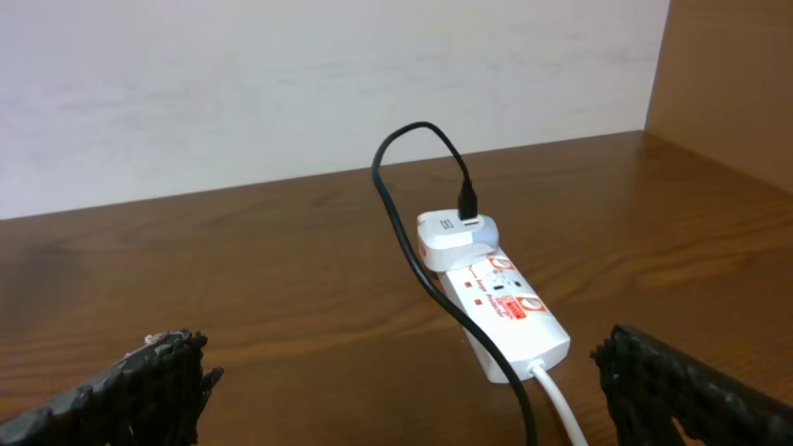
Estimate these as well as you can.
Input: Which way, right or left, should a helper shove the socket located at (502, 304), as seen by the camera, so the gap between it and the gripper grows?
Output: right
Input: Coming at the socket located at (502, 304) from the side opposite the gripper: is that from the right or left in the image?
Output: right
